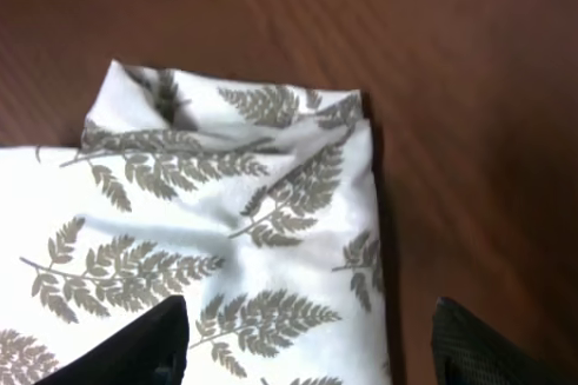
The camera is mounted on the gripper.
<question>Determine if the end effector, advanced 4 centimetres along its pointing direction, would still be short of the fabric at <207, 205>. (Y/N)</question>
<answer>Y.</answer>
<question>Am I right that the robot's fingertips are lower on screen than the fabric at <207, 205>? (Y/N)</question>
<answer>Y.</answer>
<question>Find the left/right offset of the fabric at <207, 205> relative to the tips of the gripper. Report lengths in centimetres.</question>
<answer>5.3 centimetres left.</answer>
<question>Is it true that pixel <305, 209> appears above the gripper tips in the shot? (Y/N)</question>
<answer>Y.</answer>
